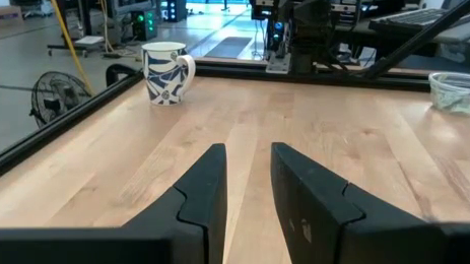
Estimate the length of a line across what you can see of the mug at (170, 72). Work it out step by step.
Actual span ≈ 9.2 cm
Edges: (144, 74), (194, 71)
Span in pixels = √((194 − 144)² + (74 − 71)²) = 50 px
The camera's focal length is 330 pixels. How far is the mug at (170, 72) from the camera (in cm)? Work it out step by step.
Distance from the camera = focal length × actual span / span in pixels = 330 × 9.2 / 50 = 60.7 cm
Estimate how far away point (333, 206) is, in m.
0.064
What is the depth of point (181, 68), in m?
0.599
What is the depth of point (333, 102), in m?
0.637
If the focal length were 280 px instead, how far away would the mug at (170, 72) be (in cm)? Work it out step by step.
Distance from the camera = focal length × actual span / span in pixels = 280 × 9.2 / 50 = 51.5 cm
